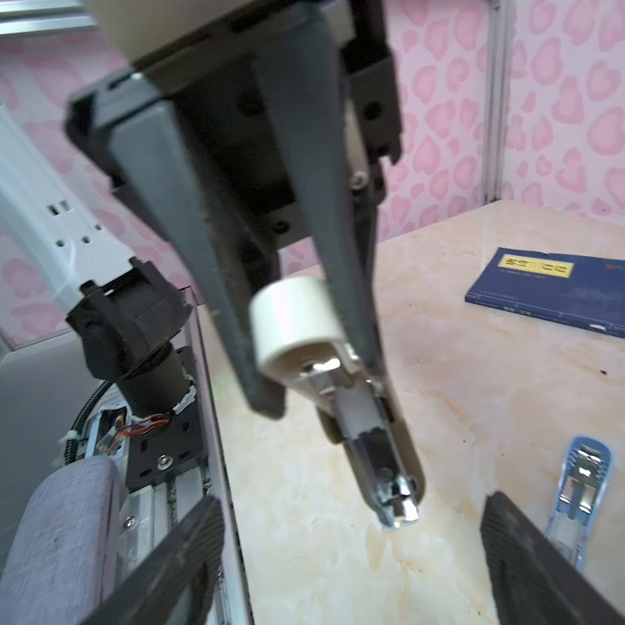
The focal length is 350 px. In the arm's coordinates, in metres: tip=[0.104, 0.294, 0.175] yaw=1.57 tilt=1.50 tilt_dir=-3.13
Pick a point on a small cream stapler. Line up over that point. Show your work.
Small cream stapler: pixel (293, 327)
Where the gripper would land: below the picture
Offset right in the picture ≈ -0.002 m
Offset up in the picture ≈ 0.008 m
Picture right, in the arm's axes = (cos(yaw), sin(yaw)) = (cos(1.57), sin(1.57)) = (0.001, 1.000)
Picture up, in the arm's axes = (-sin(yaw), cos(yaw)) = (-1.000, 0.001)
Move = offset right × picture right + offset up × picture up = -0.002 × (0.001, 1.000) + 0.008 × (-1.000, 0.001) = (-0.008, -0.002) m
Goal = tip + move = (0.104, 0.294) + (-0.008, -0.002) = (0.096, 0.292) m
Length of the move = √((-0.008)² + (-0.002)²) = 0.008 m
Lined up before moving (within 0.02 m)? 0.008 < 0.02, so yes
